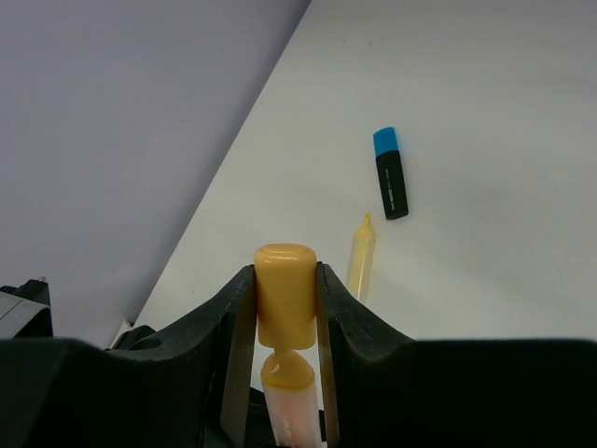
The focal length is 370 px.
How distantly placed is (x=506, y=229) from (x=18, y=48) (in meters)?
0.556

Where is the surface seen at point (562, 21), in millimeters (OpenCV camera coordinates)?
(242, -190, 338)

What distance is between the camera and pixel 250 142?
58.4 centimetres

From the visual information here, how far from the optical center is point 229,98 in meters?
0.611

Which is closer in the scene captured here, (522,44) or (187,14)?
(522,44)

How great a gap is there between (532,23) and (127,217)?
0.574 m

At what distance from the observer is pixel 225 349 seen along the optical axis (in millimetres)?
81

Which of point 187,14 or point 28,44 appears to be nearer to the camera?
point 28,44

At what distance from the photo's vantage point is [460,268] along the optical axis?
0.319m

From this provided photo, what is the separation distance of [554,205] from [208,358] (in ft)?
1.031

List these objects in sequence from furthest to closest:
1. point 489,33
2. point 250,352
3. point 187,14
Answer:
1. point 187,14
2. point 489,33
3. point 250,352

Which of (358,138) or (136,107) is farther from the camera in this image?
(136,107)

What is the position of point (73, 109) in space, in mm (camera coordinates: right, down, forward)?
(-299, -154, 480)

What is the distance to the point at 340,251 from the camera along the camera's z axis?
1.328ft

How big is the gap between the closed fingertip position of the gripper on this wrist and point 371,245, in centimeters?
24.0

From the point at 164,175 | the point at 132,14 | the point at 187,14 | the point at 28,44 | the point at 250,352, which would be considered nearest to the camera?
the point at 250,352

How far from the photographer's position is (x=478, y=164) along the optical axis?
34.1 cm

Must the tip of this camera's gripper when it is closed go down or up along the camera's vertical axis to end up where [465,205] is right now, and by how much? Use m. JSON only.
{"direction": "up", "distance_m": 0.038}

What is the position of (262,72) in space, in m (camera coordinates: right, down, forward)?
(-0.065, -0.265, 0.632)

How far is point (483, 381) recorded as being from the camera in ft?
0.104

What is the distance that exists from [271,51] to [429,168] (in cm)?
39.6

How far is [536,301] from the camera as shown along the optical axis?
0.905 ft

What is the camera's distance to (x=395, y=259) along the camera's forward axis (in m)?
0.360

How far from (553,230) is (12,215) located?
0.608 meters

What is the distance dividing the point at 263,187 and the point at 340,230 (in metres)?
0.159

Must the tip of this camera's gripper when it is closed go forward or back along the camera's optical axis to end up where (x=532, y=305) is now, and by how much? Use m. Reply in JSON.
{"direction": "forward", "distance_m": 0.127}

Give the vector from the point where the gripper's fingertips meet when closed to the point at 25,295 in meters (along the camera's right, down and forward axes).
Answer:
(-0.114, 0.011, 0.009)
